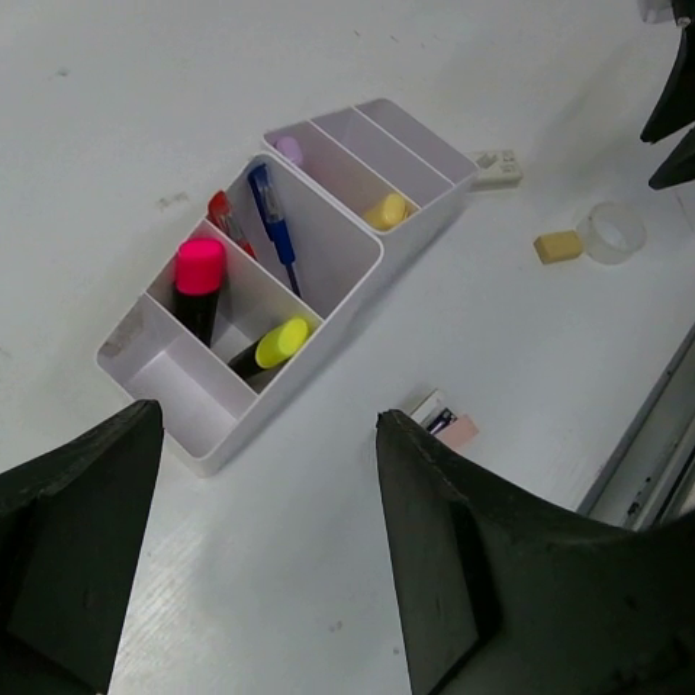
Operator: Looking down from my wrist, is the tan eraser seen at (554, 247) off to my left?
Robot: No
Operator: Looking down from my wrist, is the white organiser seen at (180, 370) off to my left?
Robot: Yes
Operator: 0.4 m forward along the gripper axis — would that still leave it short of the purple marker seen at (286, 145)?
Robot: No
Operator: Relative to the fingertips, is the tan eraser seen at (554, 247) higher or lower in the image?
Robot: Higher
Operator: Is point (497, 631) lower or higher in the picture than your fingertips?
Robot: Lower
